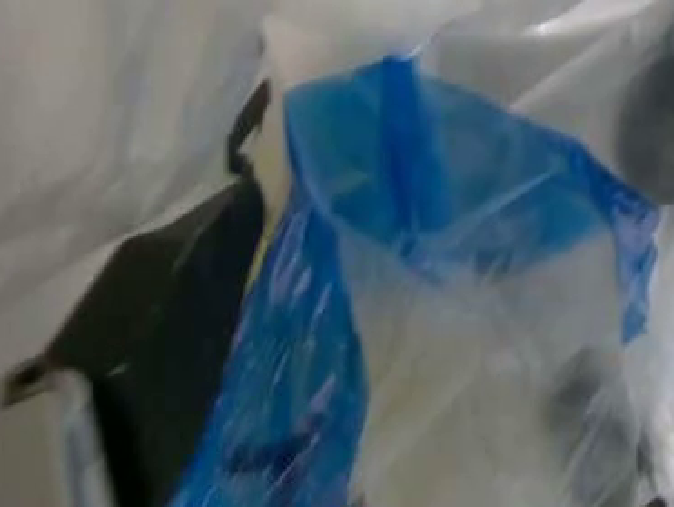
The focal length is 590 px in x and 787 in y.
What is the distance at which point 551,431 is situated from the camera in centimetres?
24.1

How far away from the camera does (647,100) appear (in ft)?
0.827

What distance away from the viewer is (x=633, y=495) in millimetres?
222

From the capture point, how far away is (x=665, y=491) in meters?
0.218

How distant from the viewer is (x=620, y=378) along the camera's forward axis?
23.5 centimetres

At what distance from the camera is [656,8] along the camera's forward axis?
0.243m

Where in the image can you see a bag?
[427,175]

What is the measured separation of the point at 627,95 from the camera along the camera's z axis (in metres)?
0.260
